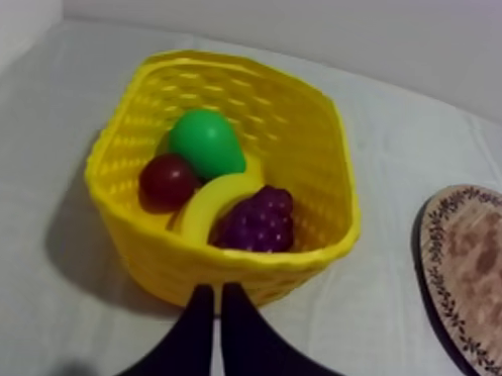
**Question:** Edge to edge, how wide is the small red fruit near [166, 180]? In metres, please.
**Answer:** Around 0.05 m, I'd say.

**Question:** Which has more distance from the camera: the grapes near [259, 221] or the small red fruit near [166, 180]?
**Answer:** The small red fruit is further away.

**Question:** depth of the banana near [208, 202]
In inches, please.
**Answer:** About 13 in from the camera.

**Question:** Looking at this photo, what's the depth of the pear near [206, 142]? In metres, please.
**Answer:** It's about 0.36 m away.

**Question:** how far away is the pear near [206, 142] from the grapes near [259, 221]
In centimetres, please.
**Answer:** About 11 cm, straight-line.

